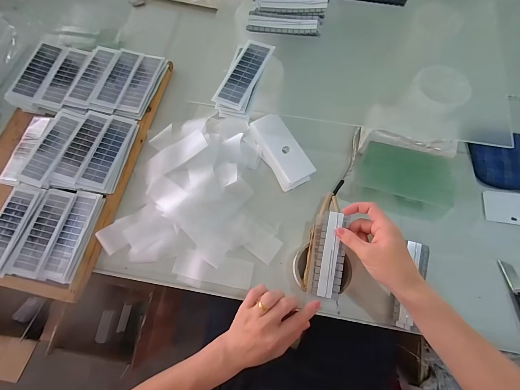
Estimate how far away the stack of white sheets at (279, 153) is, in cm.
47.4
